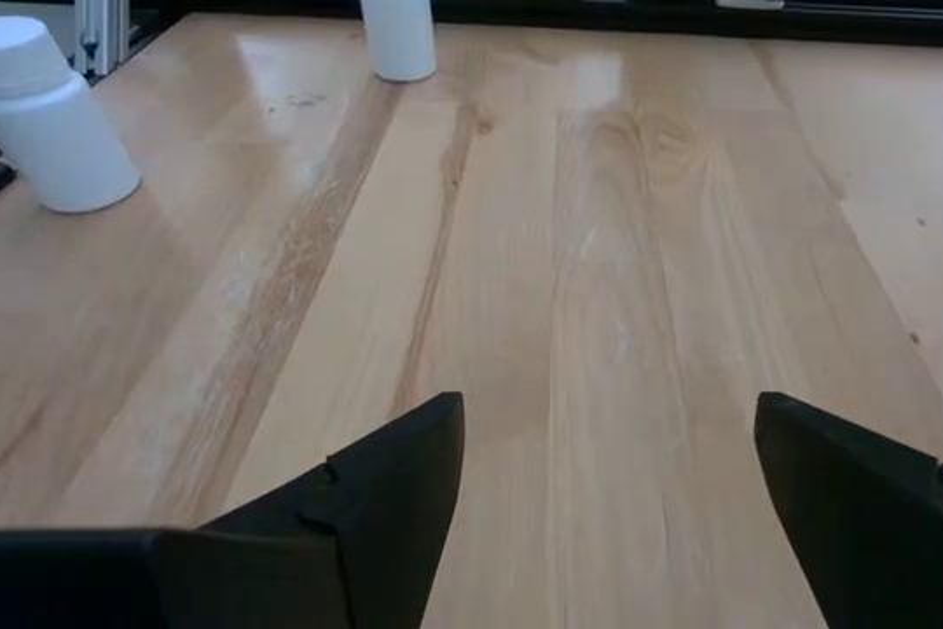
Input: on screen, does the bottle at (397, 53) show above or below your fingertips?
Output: above
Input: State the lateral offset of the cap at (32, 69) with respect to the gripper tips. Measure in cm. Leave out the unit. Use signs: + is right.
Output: -21.2
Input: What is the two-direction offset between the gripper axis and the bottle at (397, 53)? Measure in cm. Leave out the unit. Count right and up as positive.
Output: [-10.5, 8.7]
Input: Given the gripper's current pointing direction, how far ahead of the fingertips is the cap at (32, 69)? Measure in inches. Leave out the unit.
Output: 5.5
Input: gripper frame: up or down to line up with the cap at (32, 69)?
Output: up
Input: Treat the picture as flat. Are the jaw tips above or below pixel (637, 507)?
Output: above
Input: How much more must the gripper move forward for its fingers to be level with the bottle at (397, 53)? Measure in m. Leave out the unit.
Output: 0.277
